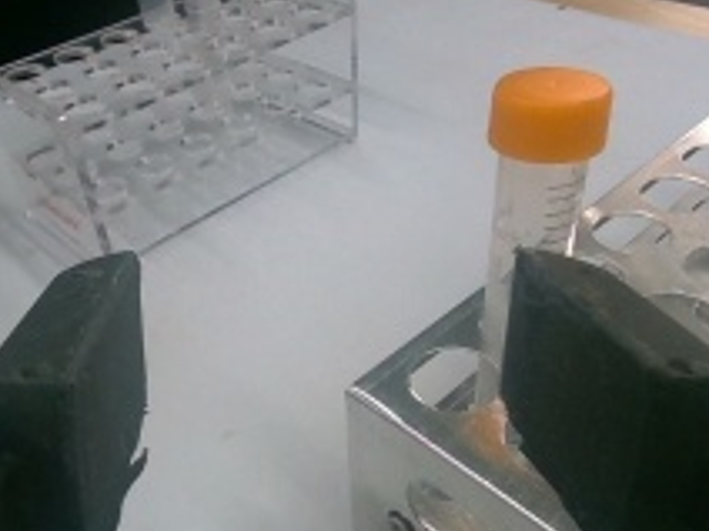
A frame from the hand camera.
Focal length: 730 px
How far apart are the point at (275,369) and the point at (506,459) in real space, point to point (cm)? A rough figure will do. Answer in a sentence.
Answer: The actual distance between the point at (275,369) and the point at (506,459) is close to 13 cm.
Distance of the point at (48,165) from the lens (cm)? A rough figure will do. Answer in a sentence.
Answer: From where the picture was taken, the point at (48,165) is about 29 cm away.
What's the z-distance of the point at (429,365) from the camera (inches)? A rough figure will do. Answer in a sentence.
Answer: From where the picture was taken, the point at (429,365) is about 6 in away.
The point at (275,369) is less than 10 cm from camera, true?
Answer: No.
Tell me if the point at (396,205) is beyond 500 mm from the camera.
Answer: No.
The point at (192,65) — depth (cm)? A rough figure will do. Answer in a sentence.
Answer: The point at (192,65) sits 30 cm from the camera.
